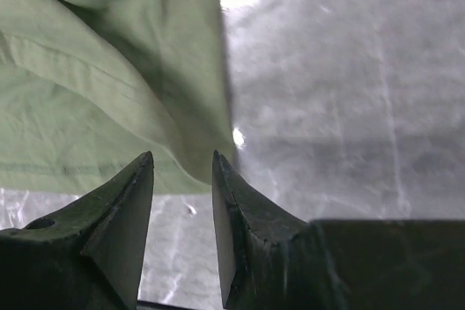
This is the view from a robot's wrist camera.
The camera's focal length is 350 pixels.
1. How far do the fingertips need to slide left or right to match up with the green cloth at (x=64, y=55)?
A. left 0.073 metres
B. right 0.073 metres
A.
2. how far ahead of the gripper tips is the green cloth along its axis
A. 0.024 metres
B. 0.080 metres
C. 0.036 metres
D. 0.054 metres
B.
